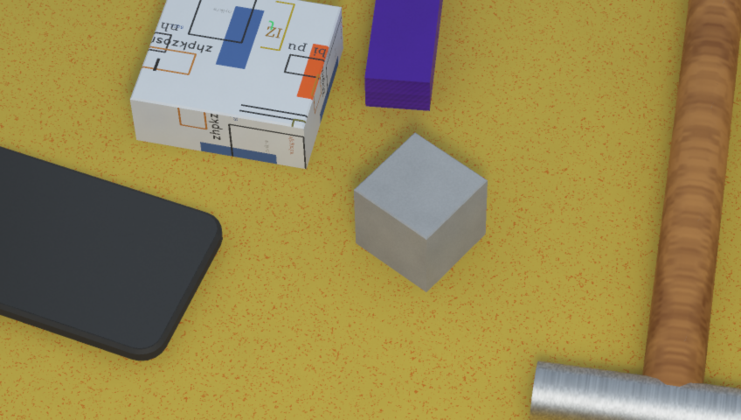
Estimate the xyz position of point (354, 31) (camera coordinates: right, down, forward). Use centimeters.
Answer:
(-0.7, -8.2, 107.2)

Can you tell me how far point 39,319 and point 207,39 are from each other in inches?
5.93

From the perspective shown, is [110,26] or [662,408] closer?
[662,408]

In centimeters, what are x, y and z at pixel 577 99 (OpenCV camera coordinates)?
(9.3, -5.0, 104.6)

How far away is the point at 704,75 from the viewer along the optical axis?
102.0 cm

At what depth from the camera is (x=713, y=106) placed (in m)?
1.011

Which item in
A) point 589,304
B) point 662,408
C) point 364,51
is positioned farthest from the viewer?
point 364,51

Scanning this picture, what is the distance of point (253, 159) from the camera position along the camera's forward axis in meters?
1.028

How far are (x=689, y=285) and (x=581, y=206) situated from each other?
0.076 metres

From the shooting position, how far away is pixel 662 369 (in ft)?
3.058

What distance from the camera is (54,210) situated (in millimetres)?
1005

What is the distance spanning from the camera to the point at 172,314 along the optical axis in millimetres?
972

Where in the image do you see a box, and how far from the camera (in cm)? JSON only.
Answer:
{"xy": [239, 78], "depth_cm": 101.8}

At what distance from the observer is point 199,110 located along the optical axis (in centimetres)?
100.8

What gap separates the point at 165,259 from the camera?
38.91 inches

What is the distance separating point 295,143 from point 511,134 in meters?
0.099

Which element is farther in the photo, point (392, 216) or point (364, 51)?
point (364, 51)

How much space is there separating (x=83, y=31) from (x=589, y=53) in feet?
0.769
